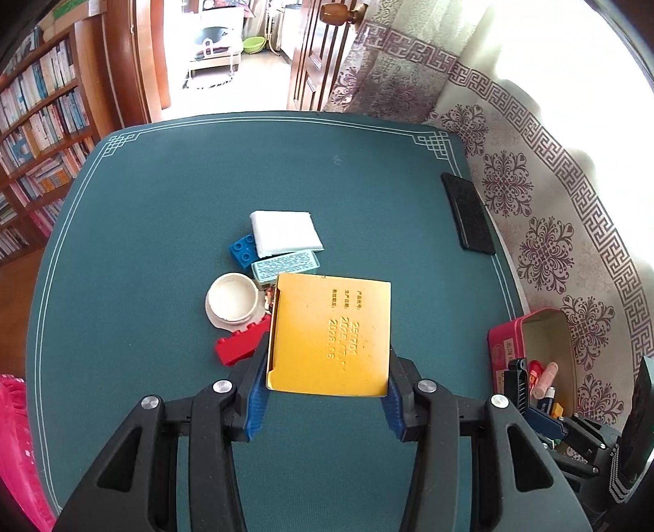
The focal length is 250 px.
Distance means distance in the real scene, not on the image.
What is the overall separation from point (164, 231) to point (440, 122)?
55.8 cm

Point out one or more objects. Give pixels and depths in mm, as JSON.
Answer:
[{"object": "yellow carton", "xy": [330, 335], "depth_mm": 91}]

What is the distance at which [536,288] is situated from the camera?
0.320 meters

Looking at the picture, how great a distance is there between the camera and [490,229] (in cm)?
38.9

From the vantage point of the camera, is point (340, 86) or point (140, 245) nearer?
point (140, 245)

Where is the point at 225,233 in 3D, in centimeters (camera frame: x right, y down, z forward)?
(-12.0, -3.9, 28.1)

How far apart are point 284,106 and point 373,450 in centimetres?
230.2

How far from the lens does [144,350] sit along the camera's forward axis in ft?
0.666

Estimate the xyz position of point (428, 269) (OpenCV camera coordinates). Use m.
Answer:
(0.135, 0.004, 0.316)

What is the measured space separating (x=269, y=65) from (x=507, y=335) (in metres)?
3.525

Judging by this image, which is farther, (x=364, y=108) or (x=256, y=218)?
(x=364, y=108)

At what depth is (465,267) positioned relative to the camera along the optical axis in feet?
1.092

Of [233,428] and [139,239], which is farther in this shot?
[139,239]

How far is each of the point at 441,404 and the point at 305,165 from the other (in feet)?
1.170

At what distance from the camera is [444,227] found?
1.179ft

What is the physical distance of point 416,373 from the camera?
3.43 inches

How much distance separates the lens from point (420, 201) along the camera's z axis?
0.372 metres

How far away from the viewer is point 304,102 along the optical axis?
0.746 m
